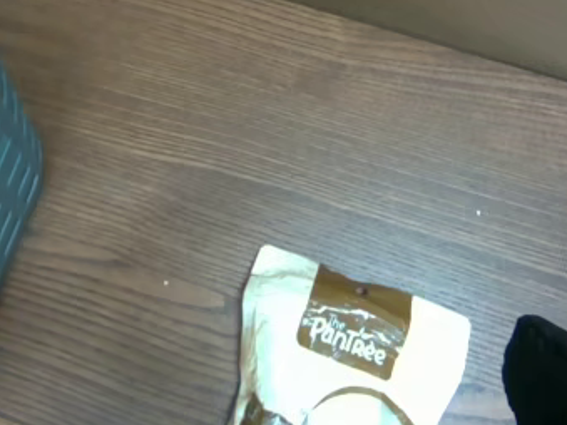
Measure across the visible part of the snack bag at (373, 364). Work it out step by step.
Physical size ≈ 14.8 cm
Edges: (241, 346), (460, 377)
Size in pixels = sqrt((460 - 241)^2 + (377 - 346)^2) = 221 px
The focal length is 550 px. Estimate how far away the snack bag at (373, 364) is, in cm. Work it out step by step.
Distance = focal length * physical size / size in pixels = 550 * 14.8 / 221 = 36.8 cm
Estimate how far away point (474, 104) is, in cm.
44.5
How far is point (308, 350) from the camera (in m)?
0.353
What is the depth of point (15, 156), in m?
0.328
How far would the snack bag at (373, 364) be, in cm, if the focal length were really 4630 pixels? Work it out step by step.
Distance = focal length * physical size / size in pixels = 4630 * 14.8 / 221 = 310.1 cm
